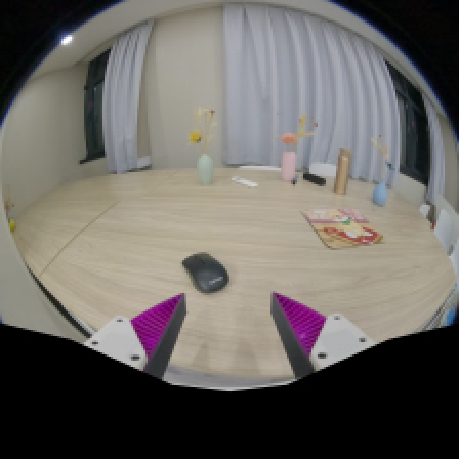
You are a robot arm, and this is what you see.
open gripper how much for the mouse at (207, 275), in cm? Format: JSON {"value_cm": 5.3}
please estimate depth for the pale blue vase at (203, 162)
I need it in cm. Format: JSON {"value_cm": 69.6}
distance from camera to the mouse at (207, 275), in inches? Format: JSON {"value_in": 11.3}
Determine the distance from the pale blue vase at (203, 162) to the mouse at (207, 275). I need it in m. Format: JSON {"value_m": 0.540}
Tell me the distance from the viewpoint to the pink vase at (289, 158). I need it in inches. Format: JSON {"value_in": 29.1}
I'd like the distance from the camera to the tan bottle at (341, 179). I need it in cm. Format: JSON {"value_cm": 66.4}
